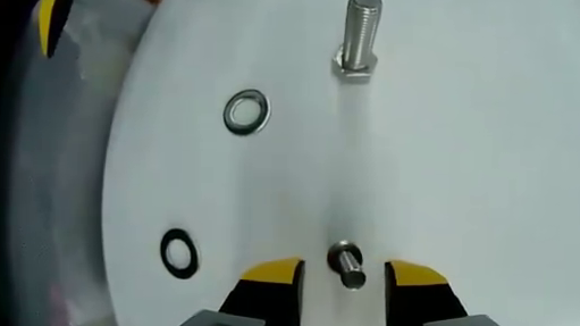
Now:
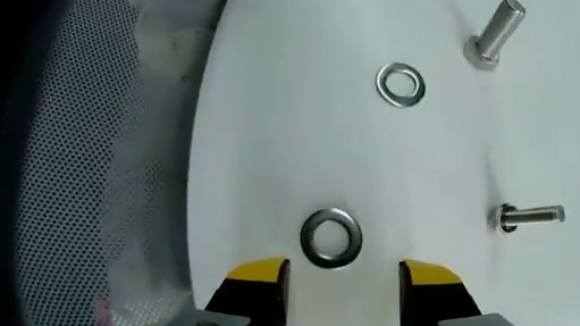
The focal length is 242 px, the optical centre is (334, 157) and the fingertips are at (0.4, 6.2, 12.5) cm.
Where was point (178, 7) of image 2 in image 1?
[107, 33]
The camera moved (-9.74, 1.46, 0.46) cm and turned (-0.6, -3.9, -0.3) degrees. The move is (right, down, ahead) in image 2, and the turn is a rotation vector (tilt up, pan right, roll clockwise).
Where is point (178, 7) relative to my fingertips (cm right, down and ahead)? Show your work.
In image 1: (107, 33)
Lens distortion: too large to triangulate
Depth by eye ≈ 15.3 cm
Right of the camera ≈ -14.1 cm
Down from the camera ≈ -13.6 cm
From the fingertips = (right, down, depth) − fingertips = (-14.1, -13.6, 15.3) − (0.4, 6.2, 12.5) = (-14.5, -19.8, 2.8) cm
If I closed now, would that point be between the fingertips? no
